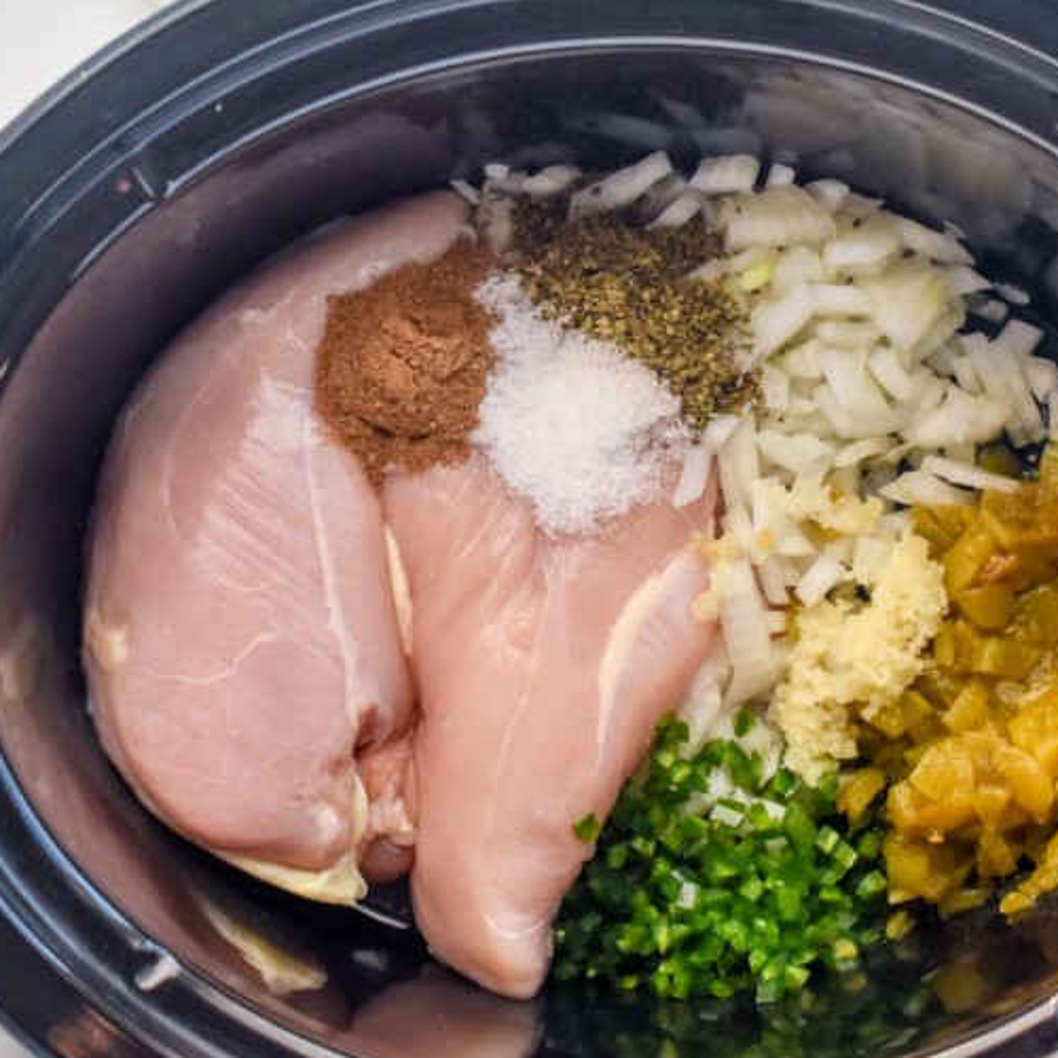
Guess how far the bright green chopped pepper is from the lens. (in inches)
Around 20.2 inches

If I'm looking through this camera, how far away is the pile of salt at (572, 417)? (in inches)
Around 19.8 inches

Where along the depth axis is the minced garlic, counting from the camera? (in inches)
Around 20.2 inches

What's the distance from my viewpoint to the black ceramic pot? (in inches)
Around 18.9 inches

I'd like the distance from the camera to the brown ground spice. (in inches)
Around 19.9 inches

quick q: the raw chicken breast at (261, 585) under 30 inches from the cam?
Yes

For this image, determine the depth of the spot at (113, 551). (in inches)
Around 19.9 inches

